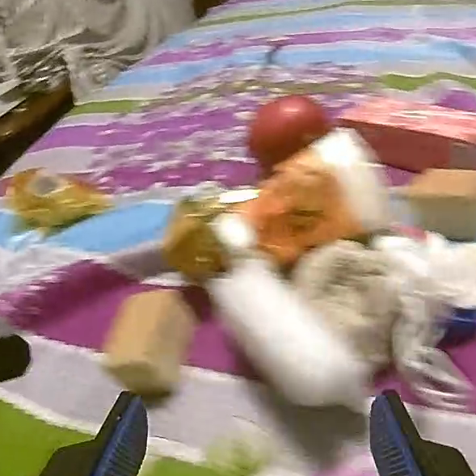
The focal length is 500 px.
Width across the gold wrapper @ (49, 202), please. 1.9 in
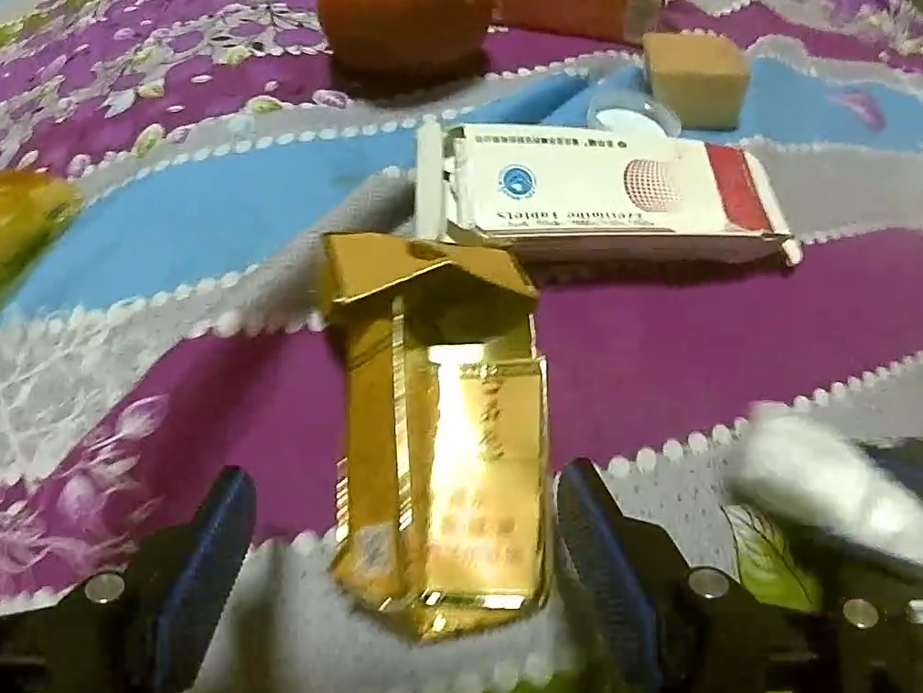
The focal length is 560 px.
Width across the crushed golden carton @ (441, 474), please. 1.8 in
